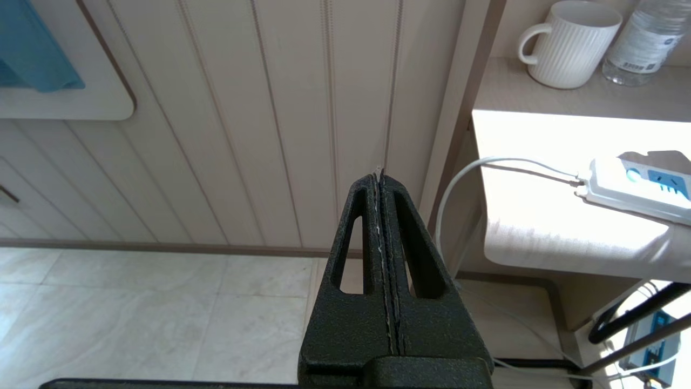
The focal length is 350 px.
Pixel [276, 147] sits 29 inches from the camera.
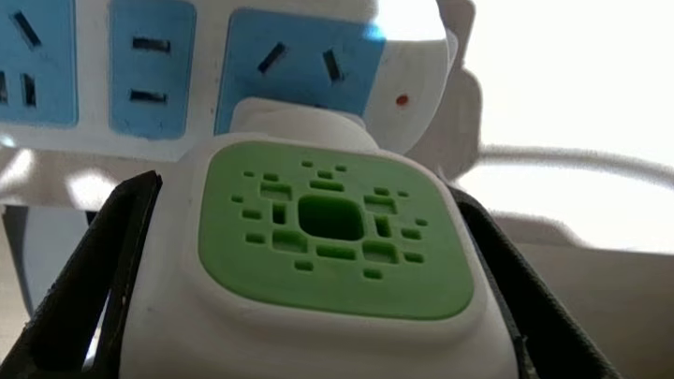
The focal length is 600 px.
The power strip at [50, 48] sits 5 inches from the camera.
